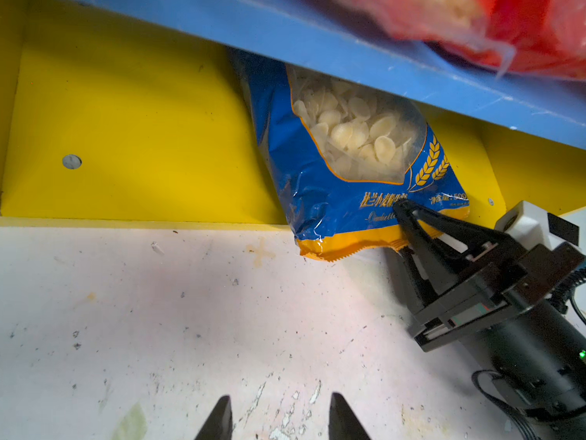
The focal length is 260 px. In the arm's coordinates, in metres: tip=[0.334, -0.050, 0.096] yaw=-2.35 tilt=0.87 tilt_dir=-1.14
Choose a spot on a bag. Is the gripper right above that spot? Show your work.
Bag: at (349, 146)
Going straight down, the gripper lands at: (223, 382)
Offset right in the picture ≈ 0.077 m
Offset up in the picture ≈ 0.157 m
Picture right, in the arm's axes = (cos(yaw), sin(yaw)) = (cos(-2.35), sin(-2.35)) = (-0.703, -0.711)
Picture up, in the arm's axes = (-sin(yaw), cos(yaw)) = (0.711, -0.703)
Move = offset right × picture right + offset up × picture up = 0.077 × (-0.703, -0.711) + 0.157 × (0.711, -0.703) = (0.057, -0.165) m
Target = tip + move = (0.334, -0.050) + (0.057, -0.165) = (0.391, -0.215) m
Length of the move = √(0.057² + (-0.165)²) = 0.175 m
Lined up (within 0.02 m)? 0.175 ≥ 0.02, so no
